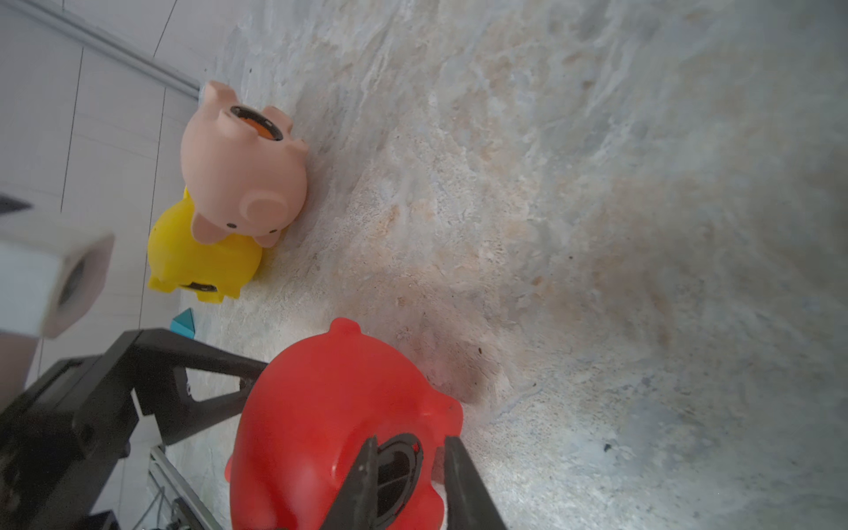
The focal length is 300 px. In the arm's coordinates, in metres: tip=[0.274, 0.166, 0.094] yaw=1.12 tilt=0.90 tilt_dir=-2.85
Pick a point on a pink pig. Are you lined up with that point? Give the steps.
Pink pig: pixel (243, 159)
Where the gripper would land if lowered vertically: (516, 403)
Gap right in the image: about -0.188 m
Gap up in the image: about 0.164 m
Image right, in the arm's axes = (cos(yaw), sin(yaw)) = (cos(1.12), sin(1.12)) = (0.436, 0.900)
Image up, in the arm's axes = (-sin(yaw), cos(yaw)) = (-0.900, 0.436)
Move = gap right * image right + gap up * image up = -0.188 * (0.436, 0.900) + 0.164 * (-0.900, 0.436) = (-0.230, -0.098) m
Target = tip + move = (0.274, 0.166) + (-0.230, -0.098) = (0.044, 0.068) m
Distance to move = sqrt((-0.230)^2 + (-0.098)^2) = 0.250 m
Lined up (within 0.02 m)? 0.250 >= 0.02, so no
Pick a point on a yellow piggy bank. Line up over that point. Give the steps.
Yellow piggy bank: pixel (207, 269)
Where the gripper would land if lowered vertically: (516, 403)
Gap right in the image: about -0.289 m
Gap up in the image: about 0.091 m
Image right, in the arm's axes = (cos(yaw), sin(yaw)) = (cos(1.12), sin(1.12)) = (0.436, 0.900)
Image up, in the arm's axes = (-sin(yaw), cos(yaw)) = (-0.900, 0.436)
Move = gap right * image right + gap up * image up = -0.289 * (0.436, 0.900) + 0.091 * (-0.900, 0.436) = (-0.208, -0.220) m
Target = tip + move = (0.274, 0.166) + (-0.208, -0.220) = (0.066, -0.054) m
Distance to move = sqrt((-0.208)^2 + (-0.220)^2) = 0.303 m
Lined up before moving (within 0.02 m)? 0.303 >= 0.02, so no
